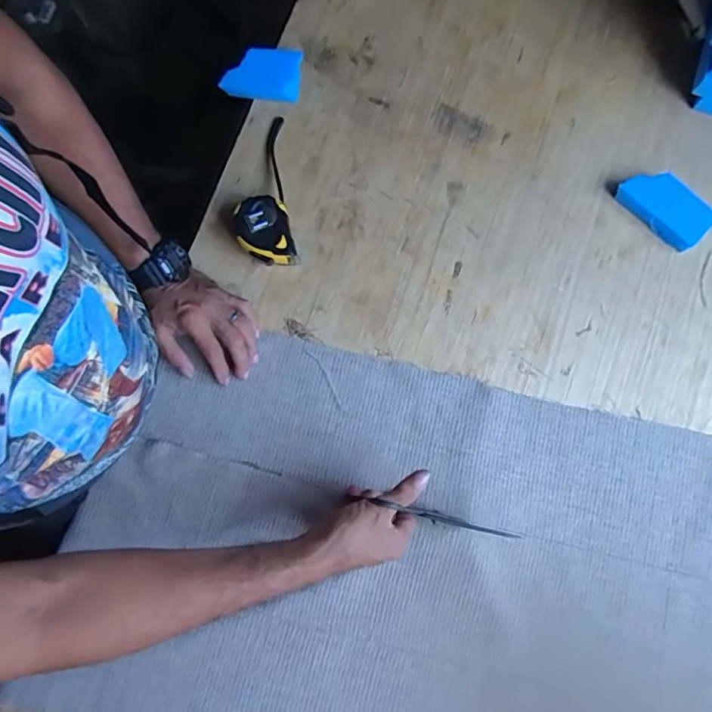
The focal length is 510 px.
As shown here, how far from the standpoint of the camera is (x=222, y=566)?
43.5 cm

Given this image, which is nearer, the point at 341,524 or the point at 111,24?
the point at 341,524

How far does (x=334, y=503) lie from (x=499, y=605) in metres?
0.217

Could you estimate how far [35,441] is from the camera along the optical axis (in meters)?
0.362

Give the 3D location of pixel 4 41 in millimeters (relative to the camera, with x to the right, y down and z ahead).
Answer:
(-260, -233, 380)

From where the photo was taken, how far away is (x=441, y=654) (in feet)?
1.868

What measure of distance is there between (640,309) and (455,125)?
0.335m

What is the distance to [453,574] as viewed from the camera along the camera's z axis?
0.576 meters

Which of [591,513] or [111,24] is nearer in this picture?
[591,513]

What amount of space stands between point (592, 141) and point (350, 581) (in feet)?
2.074

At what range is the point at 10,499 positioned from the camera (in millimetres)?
409

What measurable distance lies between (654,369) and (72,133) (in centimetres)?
67.3

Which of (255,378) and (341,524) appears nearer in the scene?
(341,524)

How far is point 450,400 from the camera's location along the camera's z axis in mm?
617

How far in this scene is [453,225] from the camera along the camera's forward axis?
2.153 ft

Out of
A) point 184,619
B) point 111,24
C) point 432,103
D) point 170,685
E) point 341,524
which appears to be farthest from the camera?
point 111,24

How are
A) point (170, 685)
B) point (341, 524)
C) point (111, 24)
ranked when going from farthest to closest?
point (111, 24) → point (170, 685) → point (341, 524)

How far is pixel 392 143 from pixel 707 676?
73.5cm

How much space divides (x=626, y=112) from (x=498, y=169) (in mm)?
193

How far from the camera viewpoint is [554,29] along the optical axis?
698 mm

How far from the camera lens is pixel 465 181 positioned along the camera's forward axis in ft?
2.185

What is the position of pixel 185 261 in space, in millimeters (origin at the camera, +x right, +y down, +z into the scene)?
(-200, -111, 603)

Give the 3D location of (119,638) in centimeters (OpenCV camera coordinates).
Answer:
(-17.4, 20.9, 37.9)
